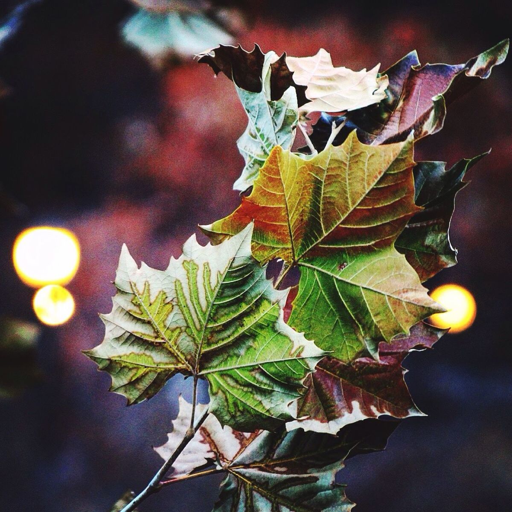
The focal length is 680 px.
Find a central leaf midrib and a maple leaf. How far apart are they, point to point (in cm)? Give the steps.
Central leaf midrib: at (210, 306), depth ~ 41.2 cm
Maple leaf: at (338, 240), depth ~ 41.4 cm
Gap in the image plane ~ 8.7 cm
Depth gap = 41.4 - 41.2 = 0.2 cm
Straight-line distance = sqrt(gap in the image plane**2 + depth gap**2) = sqrt(8.7**2 + 0.2**2) = 8.7 cm
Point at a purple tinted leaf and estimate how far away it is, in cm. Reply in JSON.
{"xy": [411, 99], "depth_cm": 46.3}
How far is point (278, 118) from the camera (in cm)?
45.3
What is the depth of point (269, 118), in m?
0.459
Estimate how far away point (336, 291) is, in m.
0.414
